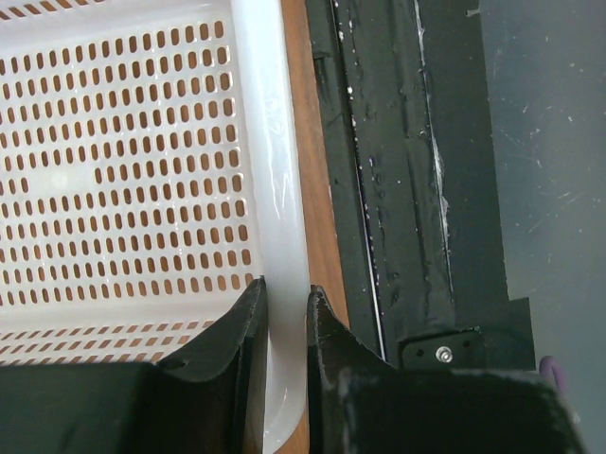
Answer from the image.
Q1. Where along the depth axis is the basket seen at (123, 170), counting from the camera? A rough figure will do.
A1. ~10 in

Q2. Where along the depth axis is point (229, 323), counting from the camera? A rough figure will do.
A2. ~4 in

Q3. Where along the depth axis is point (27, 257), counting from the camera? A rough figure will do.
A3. ~11 in

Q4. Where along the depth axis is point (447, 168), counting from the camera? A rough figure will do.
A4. ~12 in

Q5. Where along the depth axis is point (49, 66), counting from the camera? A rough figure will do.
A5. ~10 in

